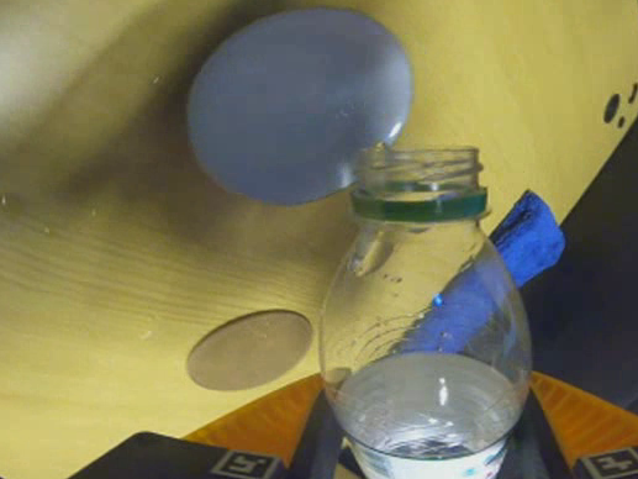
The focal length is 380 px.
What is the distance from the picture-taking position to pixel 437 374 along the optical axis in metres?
0.091

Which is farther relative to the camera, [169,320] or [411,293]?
[169,320]

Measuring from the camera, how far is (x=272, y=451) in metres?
0.089

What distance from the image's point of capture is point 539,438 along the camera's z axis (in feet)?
0.260

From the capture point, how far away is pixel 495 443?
0.306 feet

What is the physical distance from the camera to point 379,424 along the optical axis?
0.322 ft

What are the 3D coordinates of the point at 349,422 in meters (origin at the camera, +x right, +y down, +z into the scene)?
(0.006, 0.066, 0.106)

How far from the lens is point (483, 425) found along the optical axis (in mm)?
91

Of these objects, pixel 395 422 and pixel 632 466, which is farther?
pixel 395 422

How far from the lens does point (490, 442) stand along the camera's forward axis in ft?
0.302

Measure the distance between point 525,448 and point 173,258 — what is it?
17.7cm

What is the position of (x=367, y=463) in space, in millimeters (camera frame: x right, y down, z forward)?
(11, 92, 111)

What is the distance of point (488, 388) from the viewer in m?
0.090

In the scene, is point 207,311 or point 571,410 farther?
point 207,311

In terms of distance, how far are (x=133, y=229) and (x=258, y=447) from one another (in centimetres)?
11.9

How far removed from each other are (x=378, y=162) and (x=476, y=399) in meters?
0.080

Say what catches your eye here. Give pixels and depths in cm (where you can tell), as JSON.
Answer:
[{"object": "coaster", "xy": [249, 349]}, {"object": "bottle", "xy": [425, 333], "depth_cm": 9.2}]

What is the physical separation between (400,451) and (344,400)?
0.084ft
